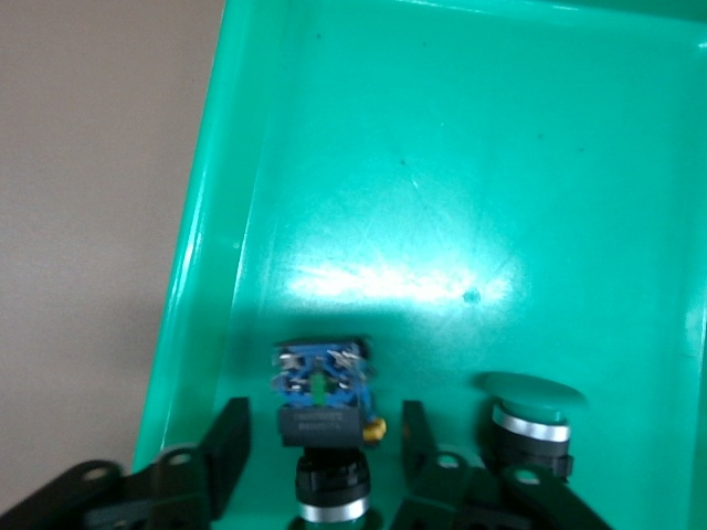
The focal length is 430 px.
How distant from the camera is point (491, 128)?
0.200 meters

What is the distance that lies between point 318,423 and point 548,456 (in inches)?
3.46

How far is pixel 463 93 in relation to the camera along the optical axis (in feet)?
0.663

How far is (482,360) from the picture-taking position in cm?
19.0

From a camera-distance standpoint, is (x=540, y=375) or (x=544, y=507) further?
(x=540, y=375)

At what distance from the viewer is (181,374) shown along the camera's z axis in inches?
6.72

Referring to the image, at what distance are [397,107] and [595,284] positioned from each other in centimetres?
12.3

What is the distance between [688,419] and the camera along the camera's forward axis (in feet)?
0.612

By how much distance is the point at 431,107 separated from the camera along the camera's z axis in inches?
7.93

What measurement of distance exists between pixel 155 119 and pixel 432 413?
0.617 ft

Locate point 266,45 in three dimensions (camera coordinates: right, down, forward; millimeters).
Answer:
(-42, -103, 198)

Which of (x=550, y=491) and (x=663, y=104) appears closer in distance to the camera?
(x=550, y=491)

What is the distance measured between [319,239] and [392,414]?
0.279 feet

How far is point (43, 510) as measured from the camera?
94 millimetres

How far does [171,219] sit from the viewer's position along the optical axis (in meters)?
0.198

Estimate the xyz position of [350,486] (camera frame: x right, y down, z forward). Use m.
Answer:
(-0.002, 0.076, 0.147)
